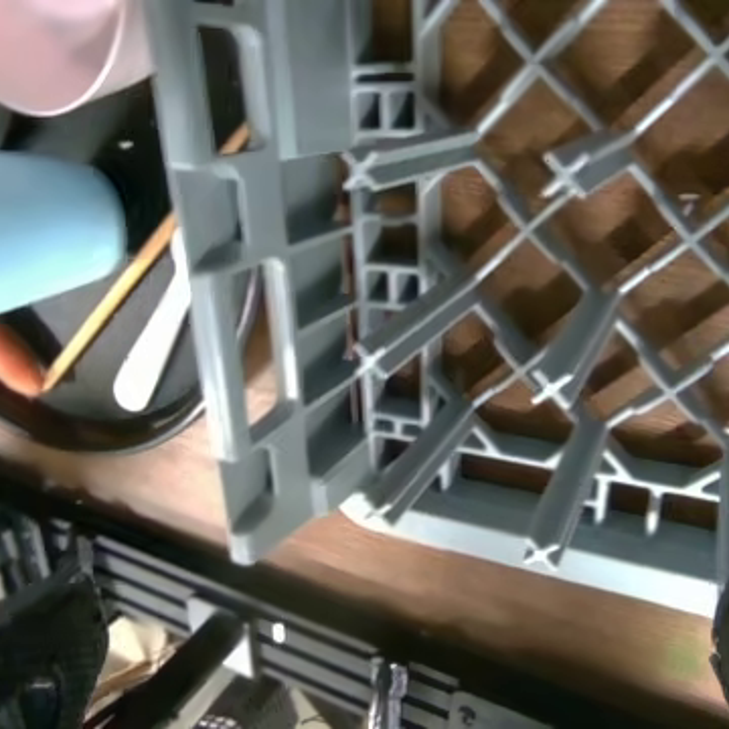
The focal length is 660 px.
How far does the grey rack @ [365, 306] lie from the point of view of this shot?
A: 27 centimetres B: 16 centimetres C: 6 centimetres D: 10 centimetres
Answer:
A
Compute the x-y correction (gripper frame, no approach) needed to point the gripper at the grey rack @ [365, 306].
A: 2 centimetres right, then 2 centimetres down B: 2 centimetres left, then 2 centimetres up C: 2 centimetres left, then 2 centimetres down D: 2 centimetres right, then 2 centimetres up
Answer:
C
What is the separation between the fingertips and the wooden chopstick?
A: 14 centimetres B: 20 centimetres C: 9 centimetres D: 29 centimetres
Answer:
D
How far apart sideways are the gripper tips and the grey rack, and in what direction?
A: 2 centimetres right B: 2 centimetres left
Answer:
B
